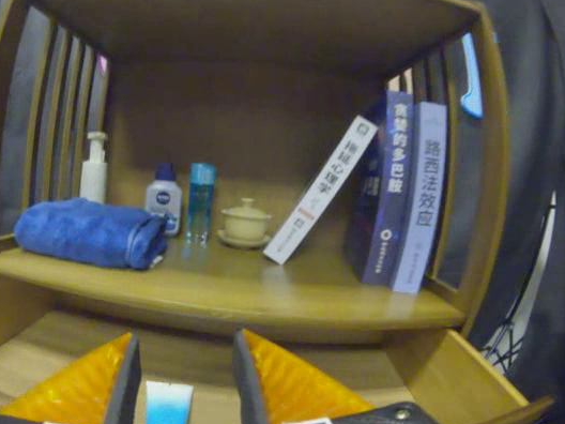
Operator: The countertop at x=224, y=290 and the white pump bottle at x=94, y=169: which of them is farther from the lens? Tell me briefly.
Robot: Farther: the white pump bottle
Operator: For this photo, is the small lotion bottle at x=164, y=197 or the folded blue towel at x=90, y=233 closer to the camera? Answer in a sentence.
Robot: The nearer one is the folded blue towel.
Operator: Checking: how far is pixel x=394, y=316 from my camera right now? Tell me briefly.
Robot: About 331 mm from the camera.
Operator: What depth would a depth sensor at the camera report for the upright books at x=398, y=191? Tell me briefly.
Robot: 415 mm, roughly.
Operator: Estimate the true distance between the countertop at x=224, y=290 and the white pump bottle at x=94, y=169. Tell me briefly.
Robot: Close to 338 mm.
